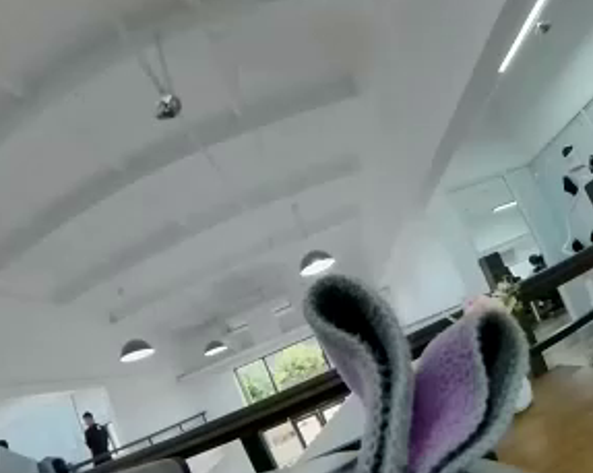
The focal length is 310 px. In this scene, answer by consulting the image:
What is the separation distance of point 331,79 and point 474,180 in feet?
7.479

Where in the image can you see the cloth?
(412, 399)

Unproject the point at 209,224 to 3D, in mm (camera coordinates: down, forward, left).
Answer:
(-211, 5310, 1392)

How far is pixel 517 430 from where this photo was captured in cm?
49.8

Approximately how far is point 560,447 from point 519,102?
446.8 centimetres

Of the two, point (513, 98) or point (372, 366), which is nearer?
point (372, 366)

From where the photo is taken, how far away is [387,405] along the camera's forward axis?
7.5cm

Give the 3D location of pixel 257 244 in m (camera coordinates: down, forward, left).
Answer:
(0.147, 6.035, 0.722)

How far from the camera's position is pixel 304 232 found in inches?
239.86

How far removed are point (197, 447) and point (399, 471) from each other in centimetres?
109.1

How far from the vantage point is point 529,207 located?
11.669 feet

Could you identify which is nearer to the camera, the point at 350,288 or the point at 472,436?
the point at 472,436

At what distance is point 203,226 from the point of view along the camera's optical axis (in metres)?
5.285

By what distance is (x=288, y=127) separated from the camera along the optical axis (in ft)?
13.889

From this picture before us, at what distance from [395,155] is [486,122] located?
167.6cm

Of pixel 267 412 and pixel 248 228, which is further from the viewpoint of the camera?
pixel 248 228

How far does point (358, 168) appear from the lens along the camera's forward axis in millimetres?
5203

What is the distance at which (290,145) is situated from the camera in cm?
452.6
